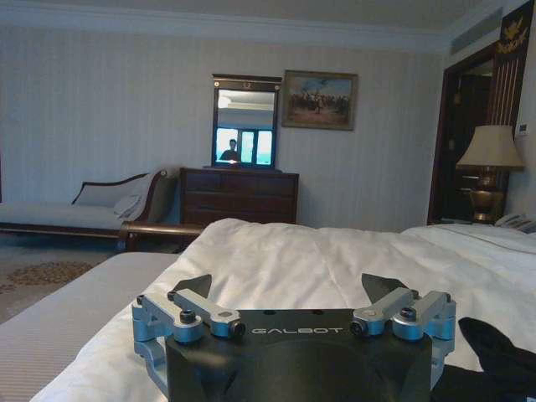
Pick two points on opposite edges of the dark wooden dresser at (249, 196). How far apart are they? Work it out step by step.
Physical span ~ 113.2 cm
Edges: (180, 196), (296, 196)
Apparent span = 296 - 180 = 116 px
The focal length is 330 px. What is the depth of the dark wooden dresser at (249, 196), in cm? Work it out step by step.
Depth = focal length * physical span / apparent span = 330 * 113.2 / 116 = 322.0 cm
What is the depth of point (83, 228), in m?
2.977
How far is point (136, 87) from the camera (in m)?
3.558
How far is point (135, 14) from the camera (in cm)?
347.0
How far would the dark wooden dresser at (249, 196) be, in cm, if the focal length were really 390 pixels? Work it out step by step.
Depth = focal length * physical span / apparent span = 390 * 113.2 / 116 = 380.6 cm
